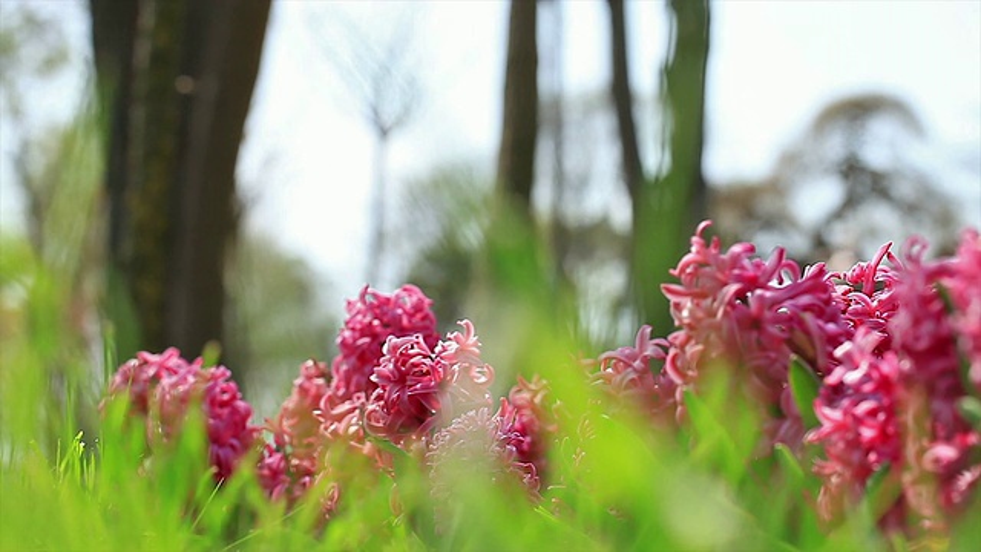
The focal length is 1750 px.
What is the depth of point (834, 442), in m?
0.89
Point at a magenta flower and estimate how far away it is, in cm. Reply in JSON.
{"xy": [903, 388], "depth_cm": 86.7}
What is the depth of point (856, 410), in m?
0.88
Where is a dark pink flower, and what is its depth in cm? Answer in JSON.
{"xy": [932, 387], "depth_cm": 85.9}
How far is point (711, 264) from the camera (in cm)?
97.6
